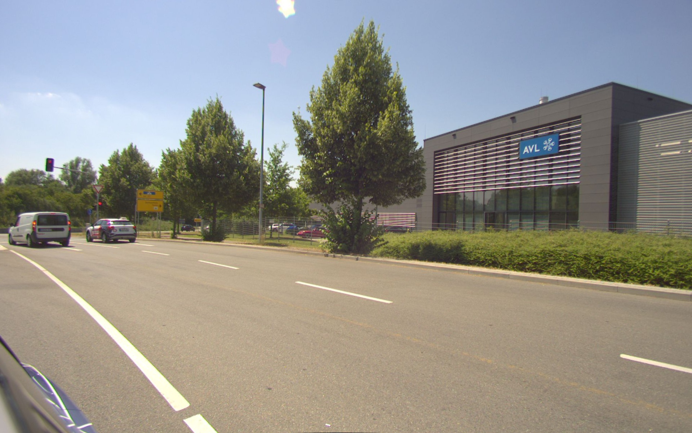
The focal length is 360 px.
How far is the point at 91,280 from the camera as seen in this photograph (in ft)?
29.0

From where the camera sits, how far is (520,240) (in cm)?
1320

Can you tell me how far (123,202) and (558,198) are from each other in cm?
4713

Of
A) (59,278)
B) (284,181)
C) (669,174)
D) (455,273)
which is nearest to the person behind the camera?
(455,273)

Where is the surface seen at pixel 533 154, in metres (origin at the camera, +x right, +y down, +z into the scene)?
(15.59, -4.79, 29.06)

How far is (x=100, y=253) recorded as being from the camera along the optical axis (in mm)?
16059

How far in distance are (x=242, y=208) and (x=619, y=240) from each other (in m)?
21.8

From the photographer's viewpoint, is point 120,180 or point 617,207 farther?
point 120,180

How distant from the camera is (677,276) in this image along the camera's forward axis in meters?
9.36

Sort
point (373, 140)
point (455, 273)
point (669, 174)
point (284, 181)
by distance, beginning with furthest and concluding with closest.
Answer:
1. point (284, 181)
2. point (669, 174)
3. point (373, 140)
4. point (455, 273)

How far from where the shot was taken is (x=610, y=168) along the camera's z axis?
23.7 m

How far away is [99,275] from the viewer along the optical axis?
965 centimetres

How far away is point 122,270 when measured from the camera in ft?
34.5

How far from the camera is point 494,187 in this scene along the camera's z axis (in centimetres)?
3280

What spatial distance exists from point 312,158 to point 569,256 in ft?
31.2

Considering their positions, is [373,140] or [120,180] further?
[120,180]

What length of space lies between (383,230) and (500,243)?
14.3 ft

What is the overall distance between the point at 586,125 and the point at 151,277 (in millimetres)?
28198

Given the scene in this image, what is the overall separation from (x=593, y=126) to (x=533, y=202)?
711cm

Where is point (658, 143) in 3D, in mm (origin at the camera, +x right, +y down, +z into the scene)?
(19495, -4275, 22039)

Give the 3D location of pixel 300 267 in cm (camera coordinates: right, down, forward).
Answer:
(-118, 147, 1054)

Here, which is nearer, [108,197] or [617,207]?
[617,207]

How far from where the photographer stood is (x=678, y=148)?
2111 centimetres
